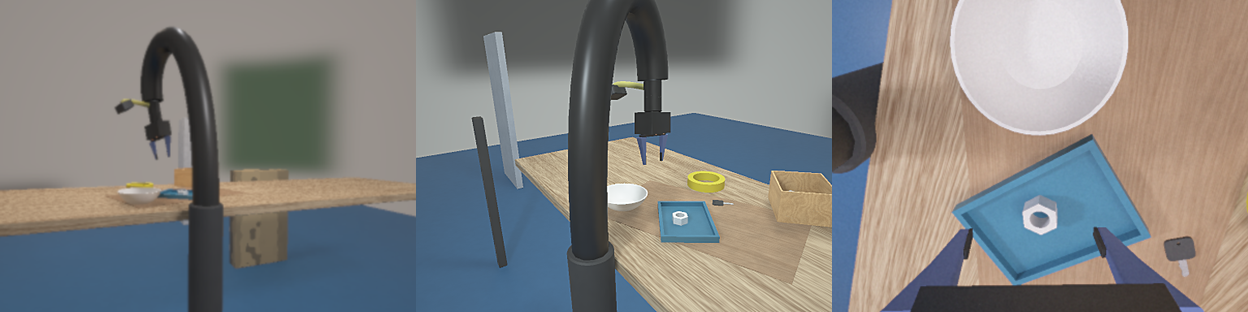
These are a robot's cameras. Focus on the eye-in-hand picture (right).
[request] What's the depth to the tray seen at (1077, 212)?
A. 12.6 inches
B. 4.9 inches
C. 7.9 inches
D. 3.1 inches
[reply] A
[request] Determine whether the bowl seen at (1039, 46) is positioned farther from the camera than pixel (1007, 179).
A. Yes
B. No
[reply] B
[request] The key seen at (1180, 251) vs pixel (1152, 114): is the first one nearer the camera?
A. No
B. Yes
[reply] A
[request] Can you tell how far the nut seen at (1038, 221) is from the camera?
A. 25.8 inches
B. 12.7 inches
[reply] B
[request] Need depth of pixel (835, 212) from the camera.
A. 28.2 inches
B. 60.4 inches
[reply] B
